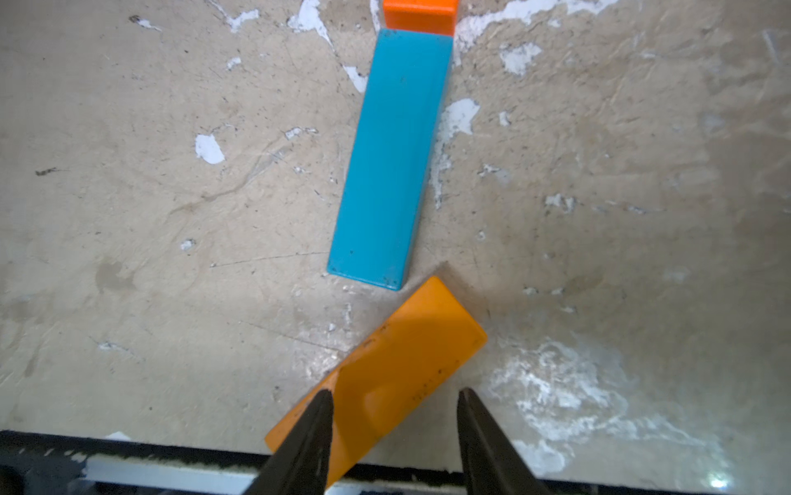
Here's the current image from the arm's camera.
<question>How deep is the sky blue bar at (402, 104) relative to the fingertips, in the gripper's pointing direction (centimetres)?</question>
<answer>5 cm</answer>
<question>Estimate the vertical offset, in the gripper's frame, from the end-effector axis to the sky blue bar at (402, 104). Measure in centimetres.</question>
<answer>up by 9 cm</answer>
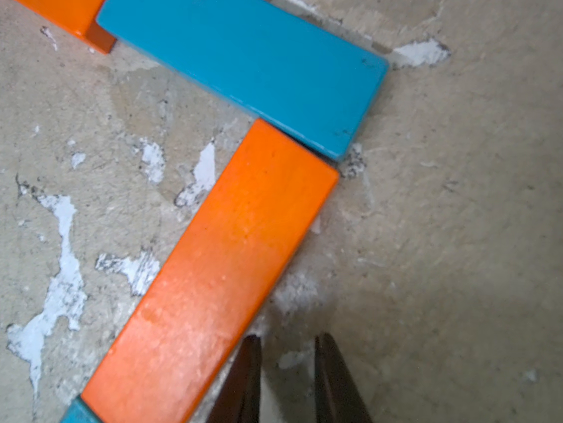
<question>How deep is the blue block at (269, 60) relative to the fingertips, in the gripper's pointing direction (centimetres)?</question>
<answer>4 cm</answer>
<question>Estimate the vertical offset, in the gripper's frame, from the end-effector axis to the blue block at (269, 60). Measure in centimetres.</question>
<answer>up by 7 cm</answer>
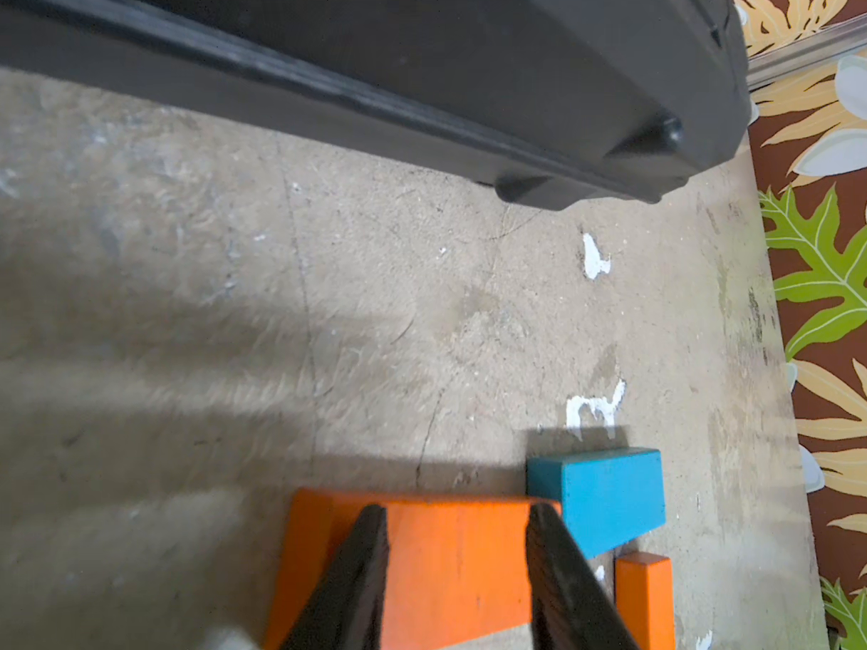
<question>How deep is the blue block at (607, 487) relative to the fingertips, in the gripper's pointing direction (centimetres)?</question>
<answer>6 cm</answer>
